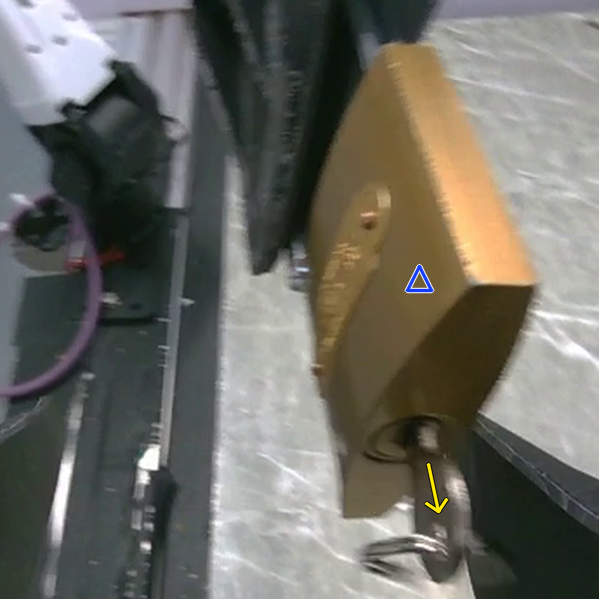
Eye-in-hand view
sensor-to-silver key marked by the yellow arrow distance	10 cm.
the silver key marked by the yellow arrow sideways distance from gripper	Right 3 cm.
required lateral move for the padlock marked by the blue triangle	Right.
